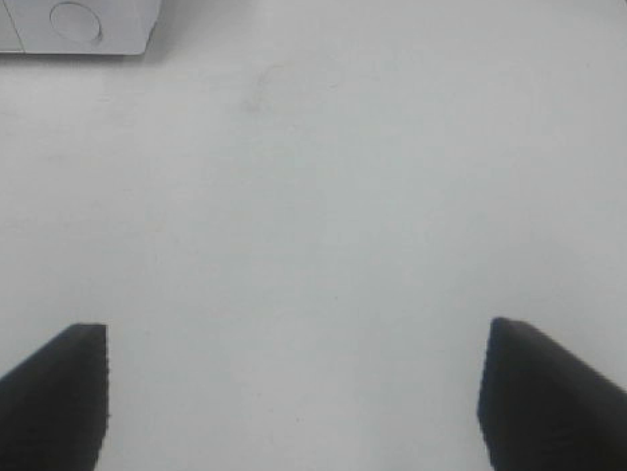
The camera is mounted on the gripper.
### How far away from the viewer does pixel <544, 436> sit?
0.099 m

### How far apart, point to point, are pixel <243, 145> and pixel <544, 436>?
0.387 m

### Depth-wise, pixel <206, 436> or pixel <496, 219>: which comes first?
pixel <206, 436>

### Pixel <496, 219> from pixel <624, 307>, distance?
0.088 m

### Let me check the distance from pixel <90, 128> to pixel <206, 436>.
0.245 m

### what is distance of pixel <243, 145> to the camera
0.466 m

